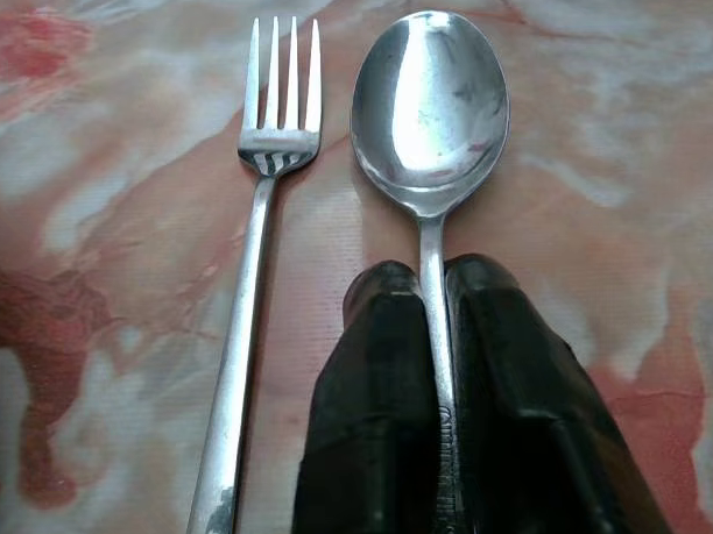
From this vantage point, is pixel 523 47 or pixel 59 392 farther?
pixel 523 47

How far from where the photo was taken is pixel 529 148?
0.453ft

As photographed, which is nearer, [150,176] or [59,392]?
[59,392]

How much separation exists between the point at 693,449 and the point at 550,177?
74 millimetres

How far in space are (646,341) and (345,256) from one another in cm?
7.2

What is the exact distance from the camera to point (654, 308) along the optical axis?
4.31 inches

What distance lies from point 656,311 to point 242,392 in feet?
0.317

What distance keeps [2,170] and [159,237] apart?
56 millimetres

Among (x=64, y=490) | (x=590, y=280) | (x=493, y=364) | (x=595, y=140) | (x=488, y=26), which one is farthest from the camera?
(x=488, y=26)

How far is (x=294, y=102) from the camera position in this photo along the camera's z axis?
0.146m

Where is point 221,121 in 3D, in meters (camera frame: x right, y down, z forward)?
(-0.042, -0.045, 0.146)

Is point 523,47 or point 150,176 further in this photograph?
point 523,47

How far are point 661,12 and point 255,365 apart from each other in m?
0.201

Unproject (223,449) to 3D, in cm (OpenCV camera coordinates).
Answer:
(-2.6, 3.6, 9.3)

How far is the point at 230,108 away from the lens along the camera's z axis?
0.488ft

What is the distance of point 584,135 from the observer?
14.2cm

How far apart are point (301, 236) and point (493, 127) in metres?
0.058

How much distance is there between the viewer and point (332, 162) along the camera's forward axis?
135mm

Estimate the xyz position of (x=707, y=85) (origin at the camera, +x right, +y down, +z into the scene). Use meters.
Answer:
(0.119, -0.061, 0.156)

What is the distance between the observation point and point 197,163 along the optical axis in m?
0.136

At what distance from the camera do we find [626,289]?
0.369ft

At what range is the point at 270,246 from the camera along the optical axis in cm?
12.0

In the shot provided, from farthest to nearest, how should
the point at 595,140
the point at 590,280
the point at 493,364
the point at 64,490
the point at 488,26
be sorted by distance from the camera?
the point at 488,26, the point at 595,140, the point at 590,280, the point at 64,490, the point at 493,364
